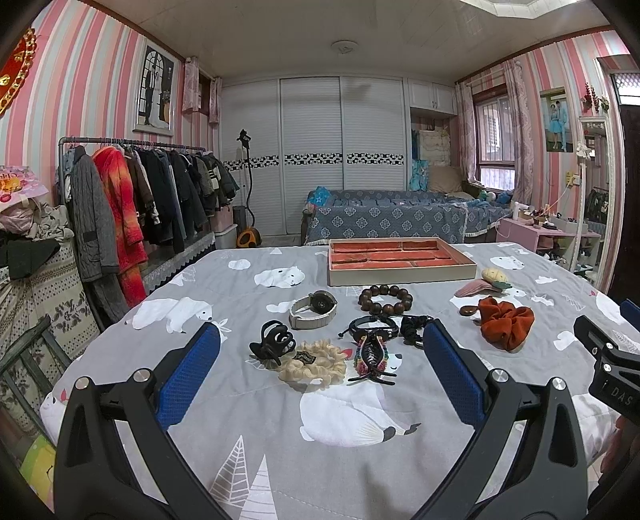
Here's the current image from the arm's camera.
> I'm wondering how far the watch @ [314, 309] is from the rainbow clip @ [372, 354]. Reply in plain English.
In the real scene, the rainbow clip @ [372, 354] and the watch @ [314, 309] are separated by 15.7cm, point to point.
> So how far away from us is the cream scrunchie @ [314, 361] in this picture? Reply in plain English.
Along the camera's viewing axis, the cream scrunchie @ [314, 361] is 27.2cm out.
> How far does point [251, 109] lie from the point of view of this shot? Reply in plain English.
Point [251, 109] sits 322.6cm from the camera.
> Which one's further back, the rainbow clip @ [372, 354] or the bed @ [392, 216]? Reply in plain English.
Between the rainbow clip @ [372, 354] and the bed @ [392, 216], the one lying at greater depth is the bed.
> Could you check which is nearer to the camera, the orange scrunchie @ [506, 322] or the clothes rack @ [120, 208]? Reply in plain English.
Between the orange scrunchie @ [506, 322] and the clothes rack @ [120, 208], the one closer to the camera is the orange scrunchie.
